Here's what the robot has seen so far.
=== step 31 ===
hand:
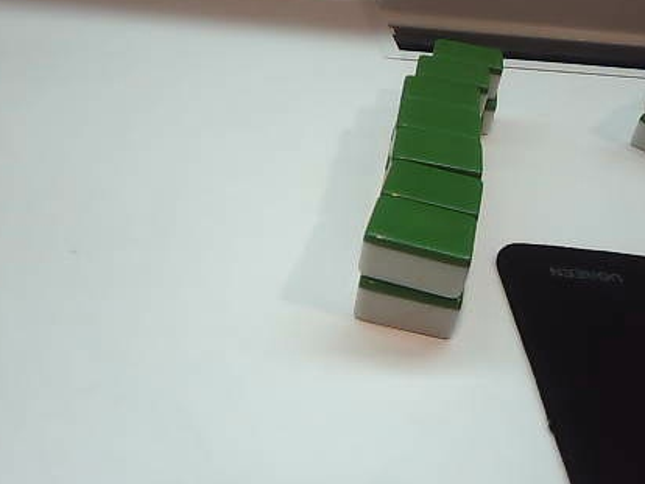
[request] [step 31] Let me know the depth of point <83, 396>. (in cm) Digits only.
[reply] 25.3
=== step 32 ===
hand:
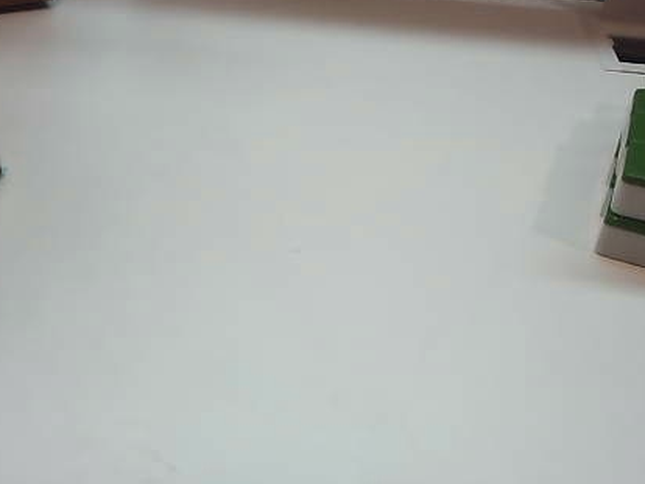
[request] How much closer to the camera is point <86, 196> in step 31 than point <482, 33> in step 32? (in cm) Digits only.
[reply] 20.7
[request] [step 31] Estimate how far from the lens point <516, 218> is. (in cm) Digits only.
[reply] 38.0
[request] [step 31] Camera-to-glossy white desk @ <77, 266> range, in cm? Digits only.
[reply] 30.8
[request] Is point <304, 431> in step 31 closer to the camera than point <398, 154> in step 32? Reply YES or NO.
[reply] YES
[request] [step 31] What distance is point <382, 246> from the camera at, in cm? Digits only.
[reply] 27.8
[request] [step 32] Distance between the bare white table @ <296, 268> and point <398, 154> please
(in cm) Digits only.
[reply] 11.7
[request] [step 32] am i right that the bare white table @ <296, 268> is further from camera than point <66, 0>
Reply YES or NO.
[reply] NO
